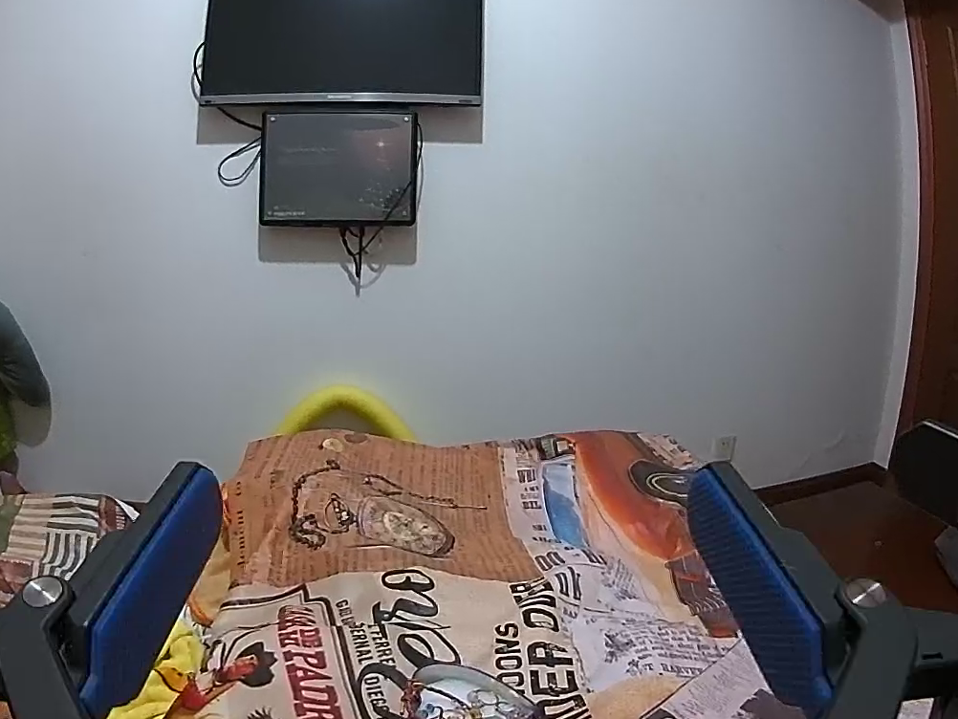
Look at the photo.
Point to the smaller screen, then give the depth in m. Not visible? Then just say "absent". column 341, row 169, 1.4 meters
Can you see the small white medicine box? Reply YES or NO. NO.
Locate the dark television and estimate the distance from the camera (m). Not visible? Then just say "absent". column 346, row 29, 1.4 meters
